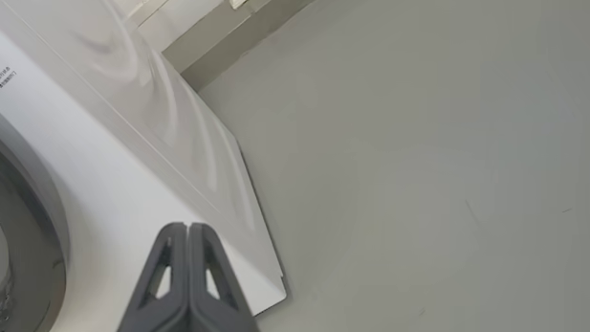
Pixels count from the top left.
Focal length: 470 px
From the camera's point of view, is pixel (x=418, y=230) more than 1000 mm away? No.
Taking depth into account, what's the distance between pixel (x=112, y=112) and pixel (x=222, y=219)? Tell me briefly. Close to 179 mm.
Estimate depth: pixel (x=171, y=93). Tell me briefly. Estimated at 654 mm.
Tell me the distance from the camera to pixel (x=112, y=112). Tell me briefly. Maybe 435 mm.
